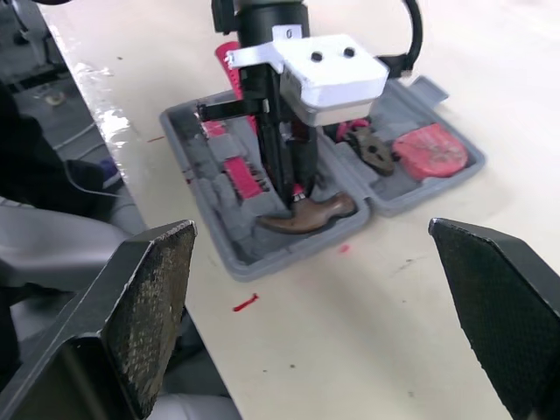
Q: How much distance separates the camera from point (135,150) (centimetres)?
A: 33.5 centimetres
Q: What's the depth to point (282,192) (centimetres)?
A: 26.1 centimetres
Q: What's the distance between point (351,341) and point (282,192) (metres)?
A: 0.116 metres
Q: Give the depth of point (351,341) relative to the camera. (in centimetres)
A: 22.9 centimetres
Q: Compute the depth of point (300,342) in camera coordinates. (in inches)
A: 9.0 inches
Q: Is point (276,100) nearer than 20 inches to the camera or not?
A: Yes
